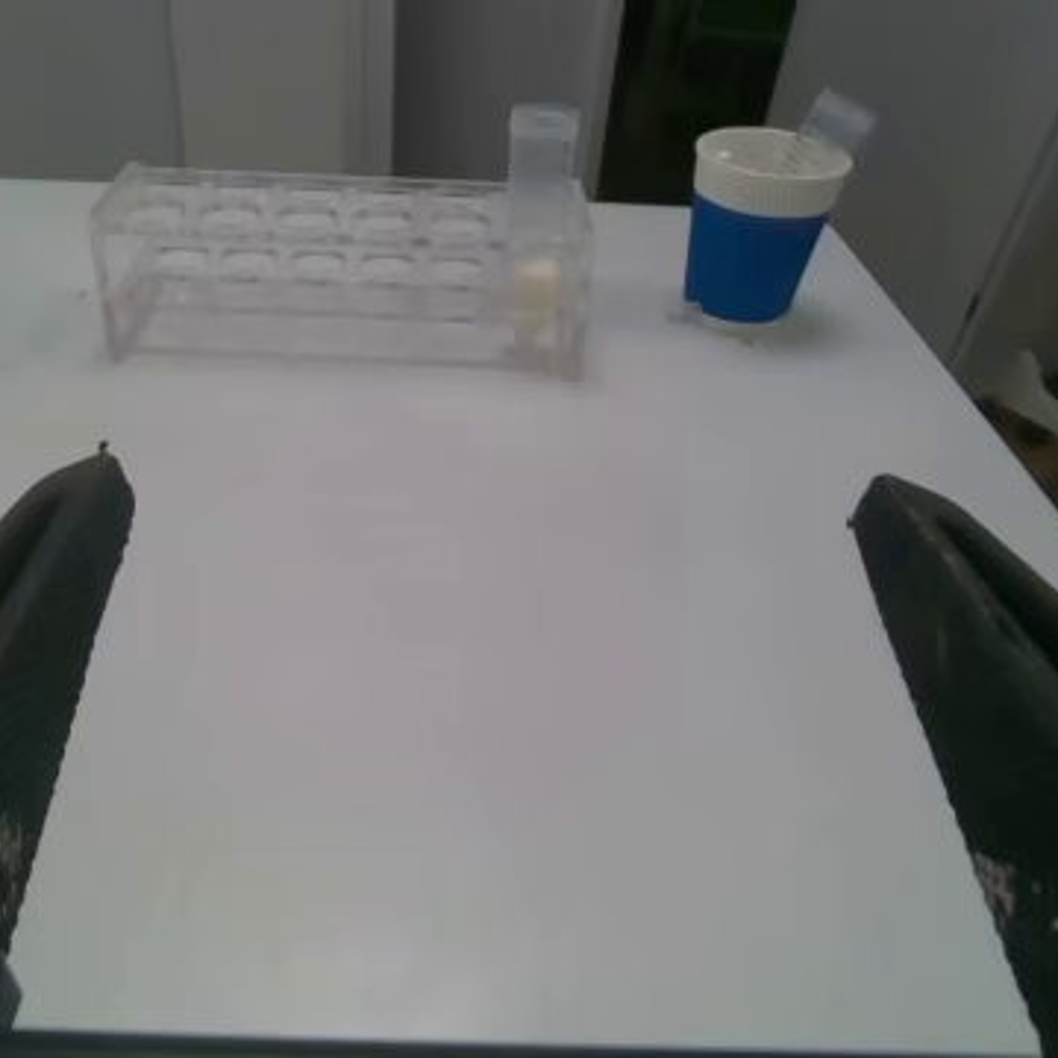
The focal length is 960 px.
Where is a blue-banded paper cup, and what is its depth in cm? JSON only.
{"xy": [768, 174], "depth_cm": 46.0}
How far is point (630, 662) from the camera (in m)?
0.334
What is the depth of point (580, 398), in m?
0.466
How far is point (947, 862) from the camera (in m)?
0.279
